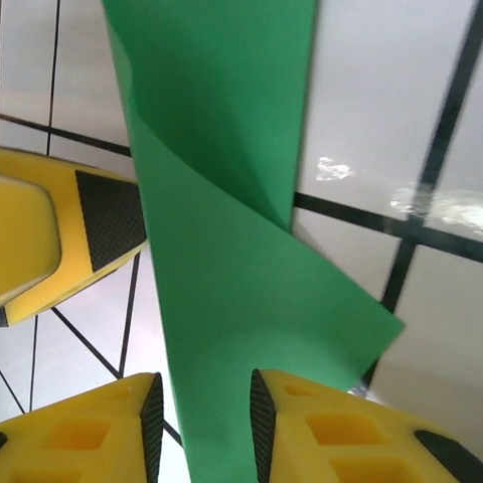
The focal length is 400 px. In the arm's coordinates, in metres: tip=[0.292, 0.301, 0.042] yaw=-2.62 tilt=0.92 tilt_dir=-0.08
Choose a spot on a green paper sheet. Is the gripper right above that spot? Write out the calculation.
Green paper sheet: at (211, 72)
Where the gripper would land: (278, 367)
Error right in the image ≈ -0.014 m
Error up in the image ≈ 0.084 m
Image right, in the arm's axes = (cos(yaw), sin(yaw)) = (cos(-2.62), sin(-2.62)) = (-0.867, -0.498)
Image up, in the arm's axes = (-sin(yaw), cos(yaw)) = (0.498, -0.867)
Move = error right × image right + error up × image up = -0.014 × (-0.867, -0.498) + 0.084 × (0.498, -0.867) = (0.054, -0.066) m
Goal = tip + move = (0.292, 0.301) + (0.054, -0.066) = (0.346, 0.235) m
Length of the move = √(0.054² + (-0.066)²) = 0.085 m
Lined up (within 0.02 m)? 0.085 ≥ 0.02, so no
